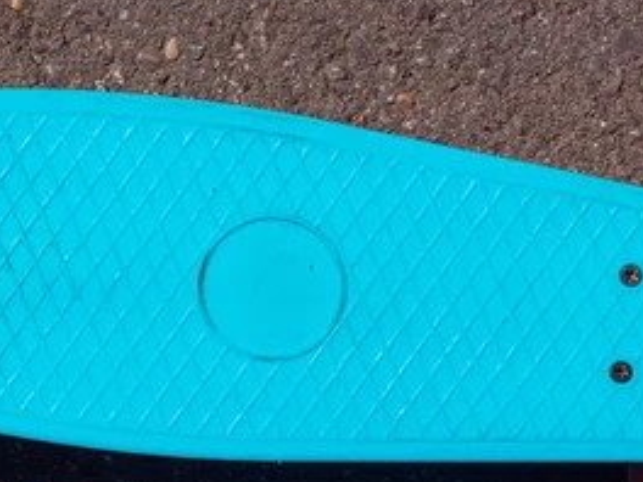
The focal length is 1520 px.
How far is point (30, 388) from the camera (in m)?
0.618
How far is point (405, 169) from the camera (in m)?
0.621
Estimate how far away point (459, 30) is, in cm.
68.3
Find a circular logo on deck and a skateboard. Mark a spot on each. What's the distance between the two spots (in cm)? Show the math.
Circular logo on deck: at (274, 288), depth ≈ 61.6 cm
Skateboard: at (281, 290), depth ≈ 61.6 cm
Offset across the image ≈ 0.3 cm
Depth offset = 61.6 − 61.6 = 0.0 cm
Distance = √(offset across the image² + depth offset²) = √(0.3² + 0.0²) = 0.3 cm
